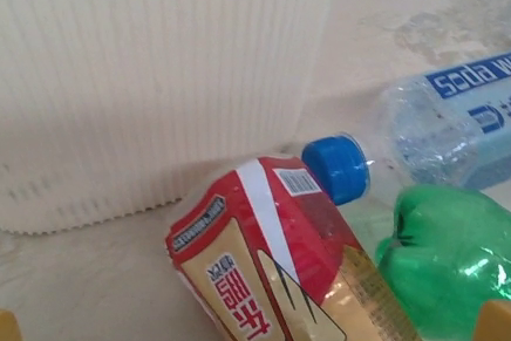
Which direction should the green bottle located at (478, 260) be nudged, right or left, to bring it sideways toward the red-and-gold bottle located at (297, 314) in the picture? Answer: left
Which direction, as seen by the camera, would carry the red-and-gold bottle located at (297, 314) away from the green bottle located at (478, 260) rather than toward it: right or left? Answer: left
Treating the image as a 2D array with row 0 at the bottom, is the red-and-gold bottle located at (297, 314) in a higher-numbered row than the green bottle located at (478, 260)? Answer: no
